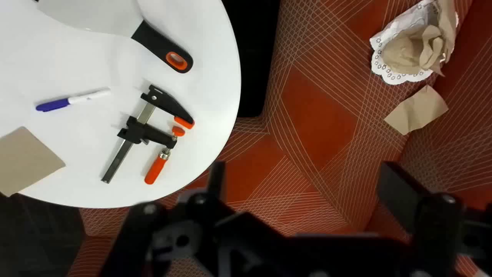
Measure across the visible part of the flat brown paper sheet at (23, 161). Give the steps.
Real size ≈ 11.9 cm
Endpoints: (8, 133), (35, 182)
Size in pixels = sqrt((35 - 8)^2 + (182 - 133)^2) = 56 px
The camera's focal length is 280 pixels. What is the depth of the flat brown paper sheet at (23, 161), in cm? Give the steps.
Depth = focal length * real size / size in pixels = 280 * 11.9 / 56 = 59.5 cm
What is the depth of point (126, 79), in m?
0.507
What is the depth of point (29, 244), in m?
1.735
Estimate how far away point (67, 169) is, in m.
0.594
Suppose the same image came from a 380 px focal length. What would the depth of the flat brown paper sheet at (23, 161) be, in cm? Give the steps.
Depth = focal length * real size / size in pixels = 380 * 11.9 / 56 = 80.8 cm
